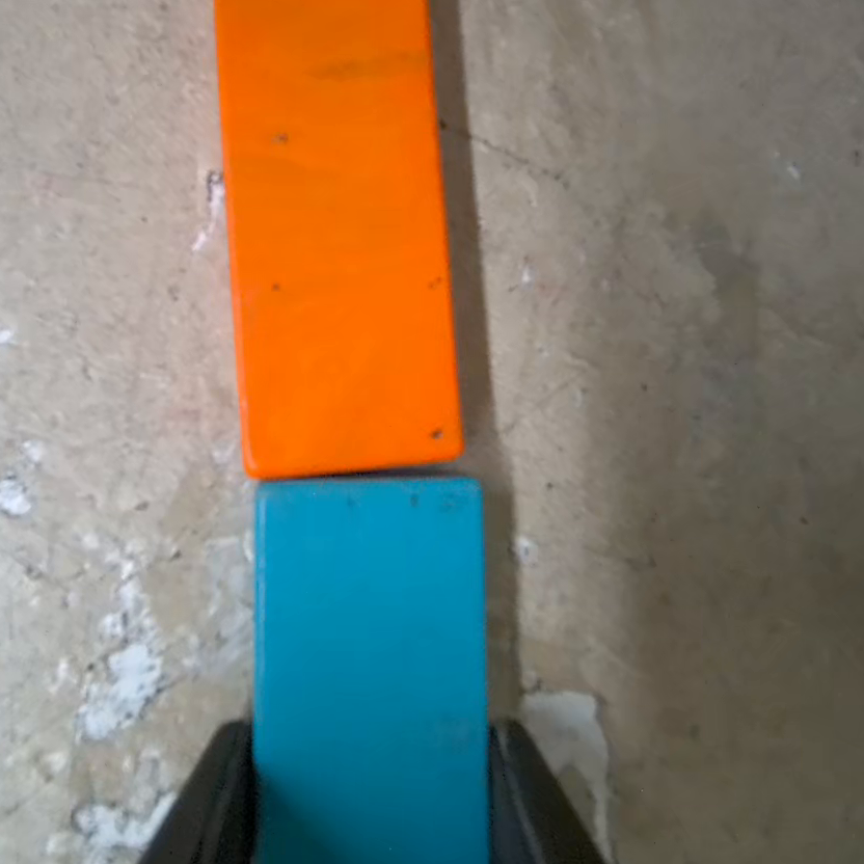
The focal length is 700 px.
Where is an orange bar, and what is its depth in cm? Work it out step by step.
Location: (323, 20)
Edge pixels: (222, 124), (436, 107)
Apparent span = √((436 − 222)² + (124 − 107)²) = 215 px
True span ≈ 2.8 cm
Depth = focal length × true span / apparent span = 700 × 2.8 / 215 = 9.1 cm
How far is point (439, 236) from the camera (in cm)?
9.2
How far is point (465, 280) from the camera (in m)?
0.11
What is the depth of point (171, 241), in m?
0.10
